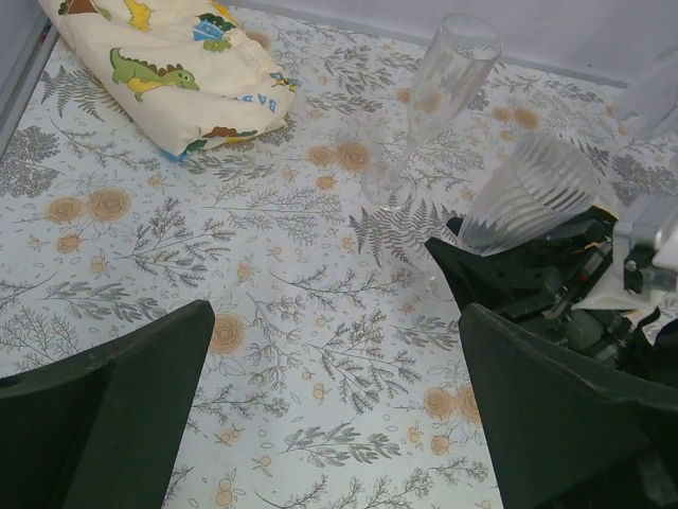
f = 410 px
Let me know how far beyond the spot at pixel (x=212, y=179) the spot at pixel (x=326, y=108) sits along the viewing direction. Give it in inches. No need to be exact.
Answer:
3 in
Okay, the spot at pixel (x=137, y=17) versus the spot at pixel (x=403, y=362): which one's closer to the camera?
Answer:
The spot at pixel (x=403, y=362)
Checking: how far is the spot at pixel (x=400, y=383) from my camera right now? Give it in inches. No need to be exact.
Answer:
16 in
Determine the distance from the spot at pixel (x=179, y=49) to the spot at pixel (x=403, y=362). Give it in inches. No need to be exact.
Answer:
16 in
